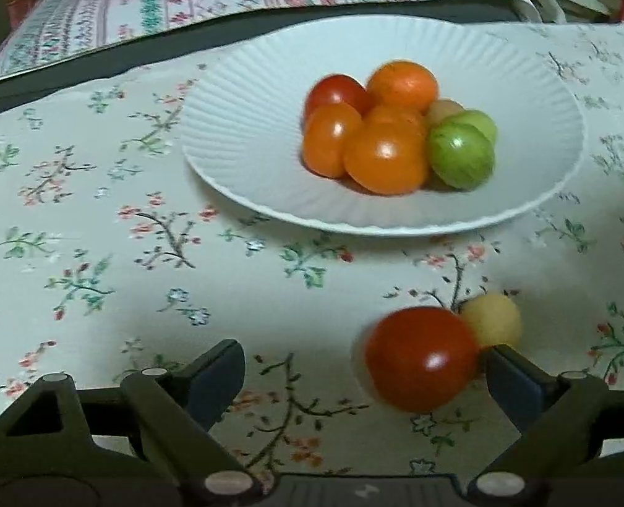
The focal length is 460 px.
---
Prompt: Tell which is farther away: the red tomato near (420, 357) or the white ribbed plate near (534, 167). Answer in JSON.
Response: {"result": "white ribbed plate"}

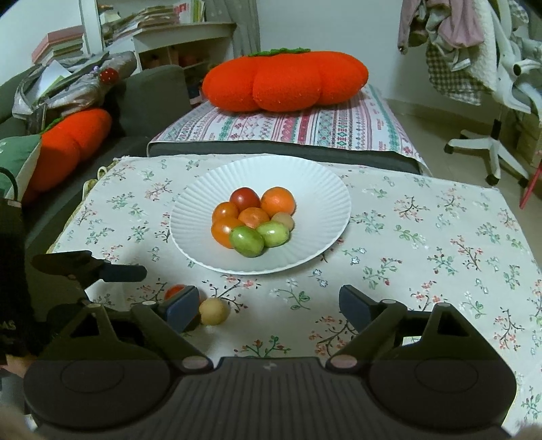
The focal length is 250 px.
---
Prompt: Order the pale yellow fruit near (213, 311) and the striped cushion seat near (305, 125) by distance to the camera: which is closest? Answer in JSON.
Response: {"result": "pale yellow fruit"}

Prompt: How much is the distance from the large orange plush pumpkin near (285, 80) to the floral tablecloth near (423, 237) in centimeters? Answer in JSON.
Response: {"result_cm": 32.8}

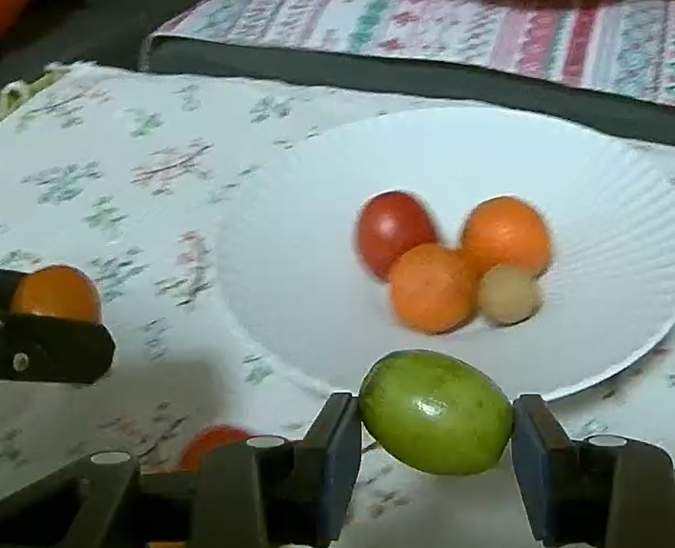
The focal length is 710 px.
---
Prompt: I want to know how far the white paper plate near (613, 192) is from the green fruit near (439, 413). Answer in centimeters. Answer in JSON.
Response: {"result_cm": 22.7}

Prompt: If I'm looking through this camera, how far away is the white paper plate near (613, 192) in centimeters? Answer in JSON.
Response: {"result_cm": 31.9}

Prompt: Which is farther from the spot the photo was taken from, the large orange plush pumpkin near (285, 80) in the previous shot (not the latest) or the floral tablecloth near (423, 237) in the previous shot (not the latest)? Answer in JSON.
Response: {"result": "large orange plush pumpkin"}

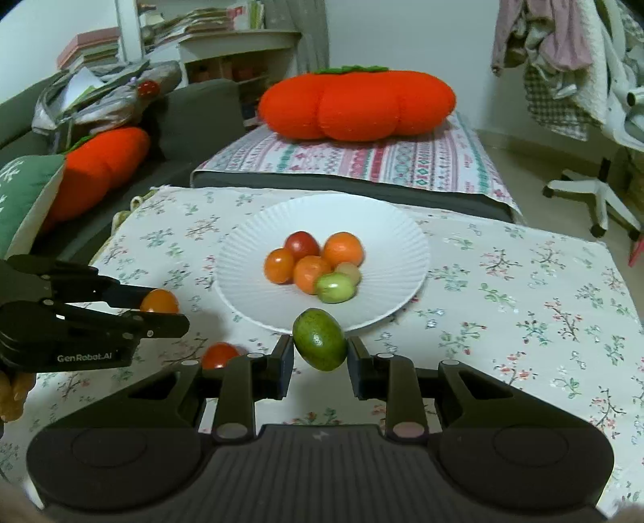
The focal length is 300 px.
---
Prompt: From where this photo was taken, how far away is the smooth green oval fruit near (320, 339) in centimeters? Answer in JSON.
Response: {"result_cm": 13.3}

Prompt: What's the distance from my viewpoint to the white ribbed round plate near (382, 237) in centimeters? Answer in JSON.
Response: {"result_cm": 31.8}

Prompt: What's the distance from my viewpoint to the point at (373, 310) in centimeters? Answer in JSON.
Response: {"result_cm": 23.2}

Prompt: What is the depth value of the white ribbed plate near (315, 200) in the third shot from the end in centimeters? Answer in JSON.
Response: {"result_cm": 30.4}

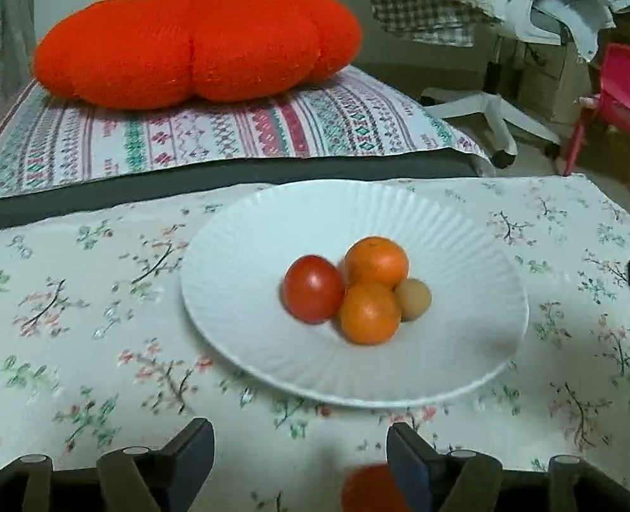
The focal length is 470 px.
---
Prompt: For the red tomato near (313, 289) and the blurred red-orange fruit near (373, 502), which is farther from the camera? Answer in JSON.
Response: {"result": "red tomato"}

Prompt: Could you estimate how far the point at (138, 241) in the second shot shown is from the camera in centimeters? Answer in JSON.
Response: {"result_cm": 31.5}

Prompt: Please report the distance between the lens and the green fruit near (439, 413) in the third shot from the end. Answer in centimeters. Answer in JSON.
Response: {"result_cm": 13.3}

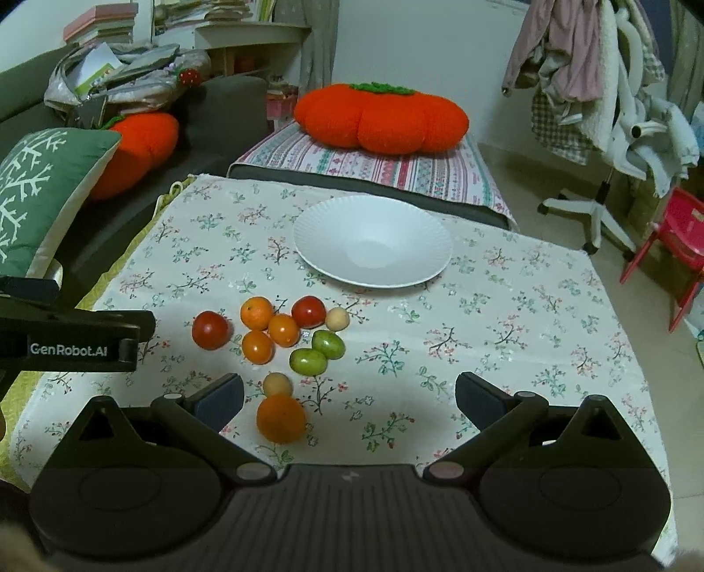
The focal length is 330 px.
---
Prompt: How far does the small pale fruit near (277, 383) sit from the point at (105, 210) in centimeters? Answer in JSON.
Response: {"result_cm": 45.2}

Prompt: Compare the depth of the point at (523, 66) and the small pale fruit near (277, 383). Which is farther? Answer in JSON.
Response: {"result": "point at (523, 66)"}

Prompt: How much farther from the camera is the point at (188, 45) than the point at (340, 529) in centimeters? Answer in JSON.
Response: {"result_cm": 79.9}

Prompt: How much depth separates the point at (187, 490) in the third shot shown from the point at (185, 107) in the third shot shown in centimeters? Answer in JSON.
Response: {"result_cm": 38.1}

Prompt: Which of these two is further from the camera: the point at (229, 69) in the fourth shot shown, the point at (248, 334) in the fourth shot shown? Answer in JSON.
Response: {"result": "point at (229, 69) in the fourth shot shown"}

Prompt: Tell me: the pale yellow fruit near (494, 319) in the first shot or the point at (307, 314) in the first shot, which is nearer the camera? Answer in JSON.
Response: {"result": "pale yellow fruit near (494, 319) in the first shot"}

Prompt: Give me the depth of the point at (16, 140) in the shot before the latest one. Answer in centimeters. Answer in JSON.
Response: {"result_cm": 39.0}

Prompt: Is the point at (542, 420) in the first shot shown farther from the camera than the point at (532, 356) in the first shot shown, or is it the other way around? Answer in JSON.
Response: {"result": "point at (532, 356) in the first shot shown"}

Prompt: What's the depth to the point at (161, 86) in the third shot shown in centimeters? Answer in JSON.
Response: {"result_cm": 48.3}

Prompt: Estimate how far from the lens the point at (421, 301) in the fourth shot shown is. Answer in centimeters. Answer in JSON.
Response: {"result_cm": 28.1}

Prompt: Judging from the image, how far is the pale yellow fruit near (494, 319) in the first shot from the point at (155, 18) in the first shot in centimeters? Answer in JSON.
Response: {"result_cm": 34.3}

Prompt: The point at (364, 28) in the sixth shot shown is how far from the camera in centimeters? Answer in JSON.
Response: {"result_cm": 147.9}

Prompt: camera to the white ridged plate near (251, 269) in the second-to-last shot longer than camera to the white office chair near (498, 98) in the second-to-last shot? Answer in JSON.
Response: {"result": false}

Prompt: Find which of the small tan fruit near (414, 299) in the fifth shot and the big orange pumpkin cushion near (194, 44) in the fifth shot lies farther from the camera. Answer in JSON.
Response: {"result": "big orange pumpkin cushion"}

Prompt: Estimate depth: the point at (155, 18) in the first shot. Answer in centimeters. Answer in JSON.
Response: {"result_cm": 33.1}

